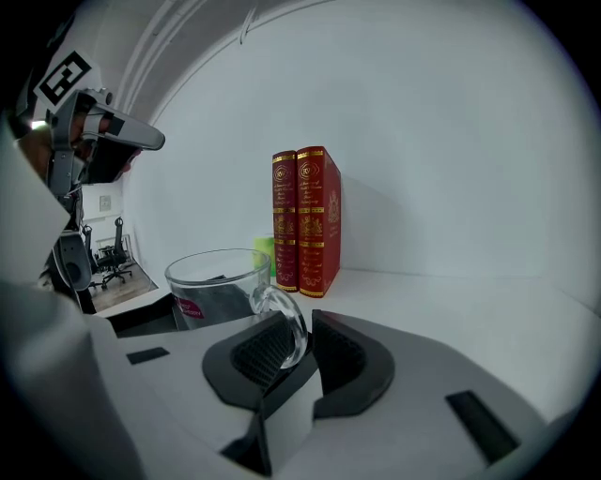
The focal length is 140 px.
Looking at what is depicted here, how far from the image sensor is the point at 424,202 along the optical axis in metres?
0.288

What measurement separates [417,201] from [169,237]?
4.502ft

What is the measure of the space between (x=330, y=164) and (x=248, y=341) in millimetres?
287

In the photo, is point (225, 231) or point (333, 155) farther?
point (225, 231)

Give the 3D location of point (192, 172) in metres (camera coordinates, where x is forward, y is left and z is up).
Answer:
(0.628, 0.594, 0.375)

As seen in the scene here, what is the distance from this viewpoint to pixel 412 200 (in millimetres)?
300

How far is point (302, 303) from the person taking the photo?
0.816 ft

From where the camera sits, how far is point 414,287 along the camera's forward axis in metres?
0.268

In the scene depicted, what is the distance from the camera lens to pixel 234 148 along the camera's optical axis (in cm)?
48.8

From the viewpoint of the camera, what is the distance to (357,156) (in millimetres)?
333

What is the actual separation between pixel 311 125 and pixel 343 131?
10.2cm

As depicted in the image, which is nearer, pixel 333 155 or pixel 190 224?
pixel 333 155

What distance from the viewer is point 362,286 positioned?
0.299 meters

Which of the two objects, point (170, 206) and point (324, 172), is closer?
point (324, 172)

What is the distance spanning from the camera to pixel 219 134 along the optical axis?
0.509 meters

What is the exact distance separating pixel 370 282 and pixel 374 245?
0.346ft

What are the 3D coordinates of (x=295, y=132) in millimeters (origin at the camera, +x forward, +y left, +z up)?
(383, 17, 337)
